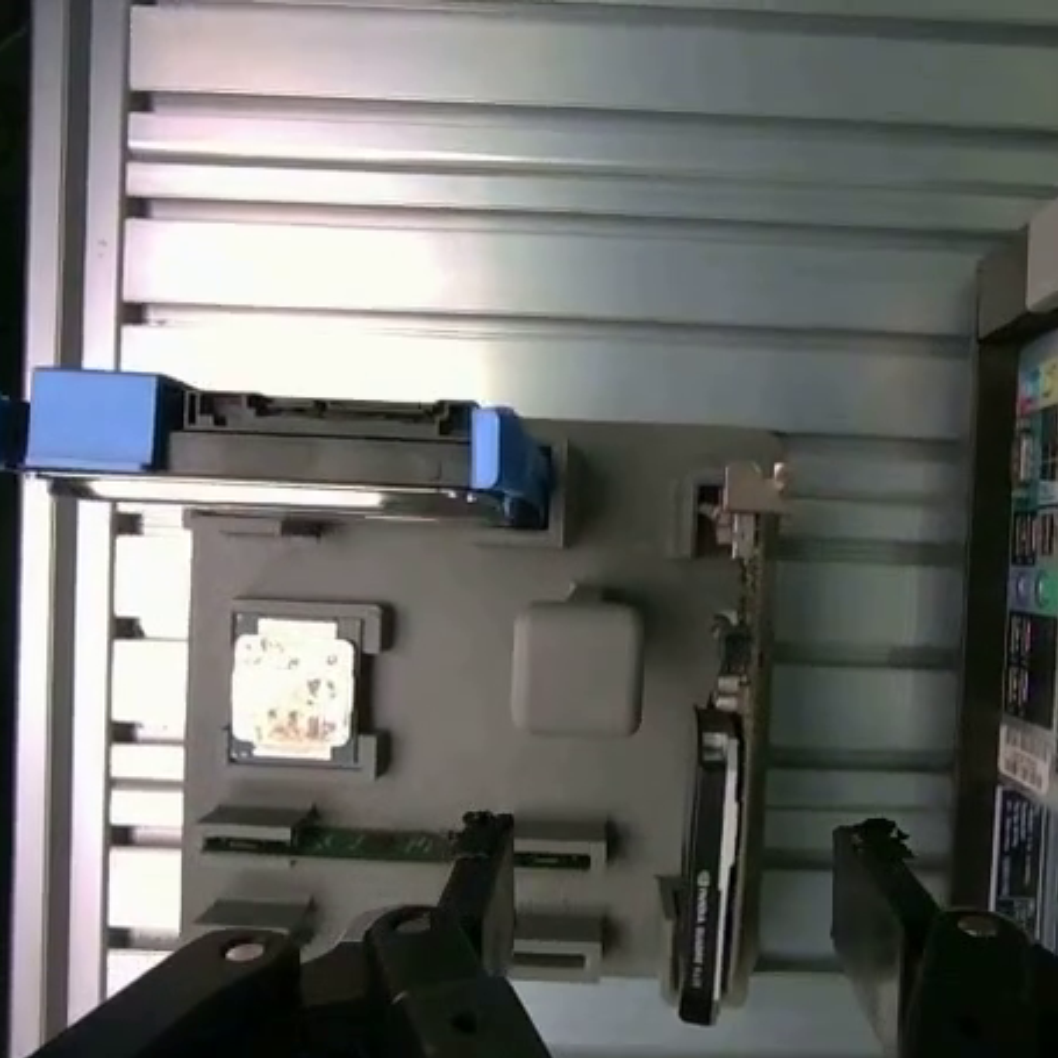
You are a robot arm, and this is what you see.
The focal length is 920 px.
Question: 80 millimetres wide hole, the square silver processor chip pass or not
Reply YES or NO.
Answer: YES.

Question: What's the z-distance of the square silver processor chip from the camera? Say it as you would aloud.
Answer: Three hundred twenty-seven millimetres.

